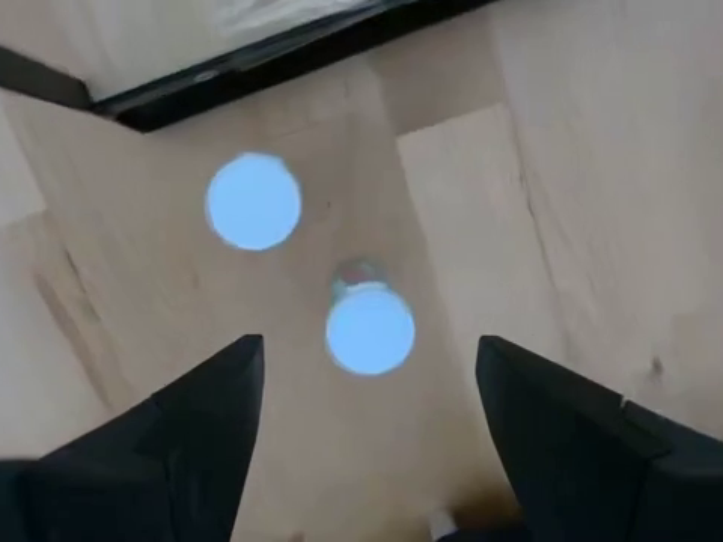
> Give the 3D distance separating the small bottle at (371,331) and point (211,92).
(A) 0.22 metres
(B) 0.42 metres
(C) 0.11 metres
(C) 0.11 metres
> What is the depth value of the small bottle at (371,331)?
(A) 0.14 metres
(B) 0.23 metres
(A) 0.14 metres
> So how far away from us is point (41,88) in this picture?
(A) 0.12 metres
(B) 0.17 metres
(A) 0.12 metres
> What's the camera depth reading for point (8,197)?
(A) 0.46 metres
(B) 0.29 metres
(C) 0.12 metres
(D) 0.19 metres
(D) 0.19 metres
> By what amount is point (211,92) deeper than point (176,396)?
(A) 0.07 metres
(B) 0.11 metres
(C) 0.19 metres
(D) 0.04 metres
(B) 0.11 metres
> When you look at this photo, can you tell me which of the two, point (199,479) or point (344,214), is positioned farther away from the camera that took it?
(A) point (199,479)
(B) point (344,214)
(B) point (344,214)
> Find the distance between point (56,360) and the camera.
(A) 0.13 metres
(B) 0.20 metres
(B) 0.20 metres
